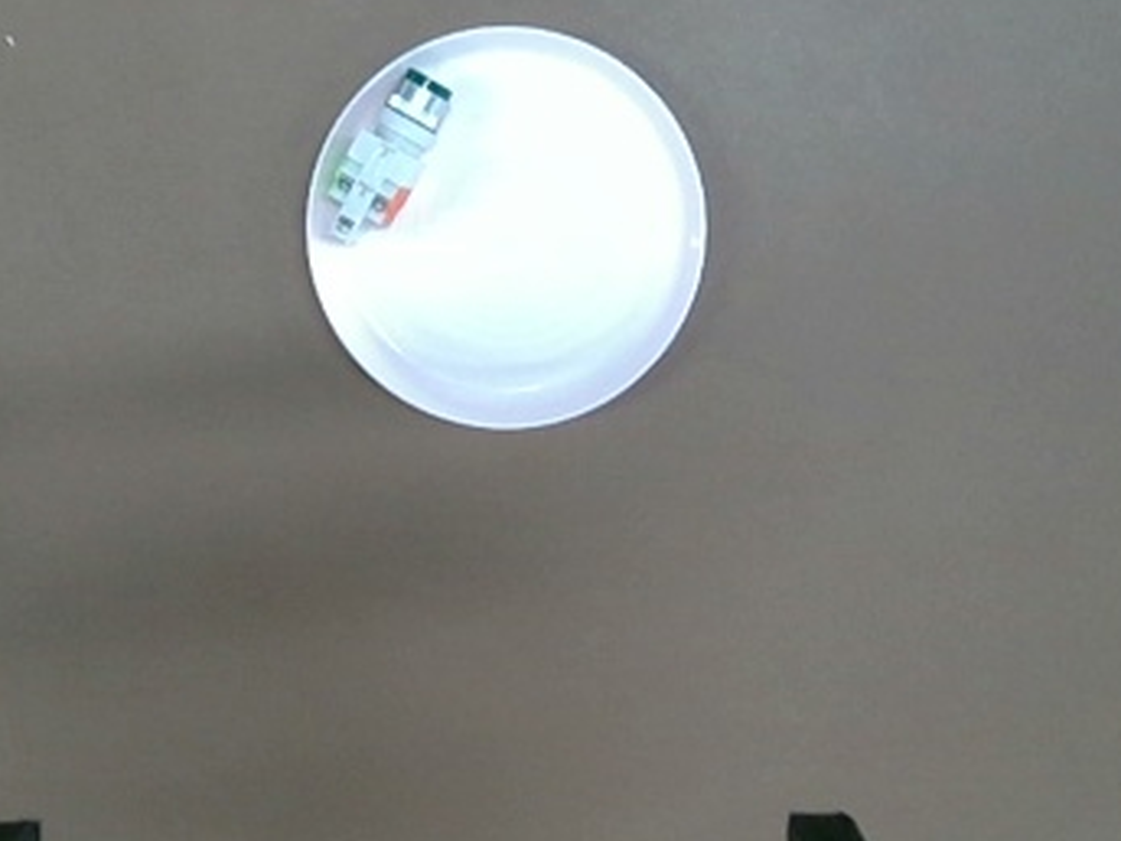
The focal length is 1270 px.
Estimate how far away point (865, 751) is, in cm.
63.1
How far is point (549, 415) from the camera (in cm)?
59.8
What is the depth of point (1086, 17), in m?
0.570
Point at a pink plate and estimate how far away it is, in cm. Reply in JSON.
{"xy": [542, 265], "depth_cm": 59.8}
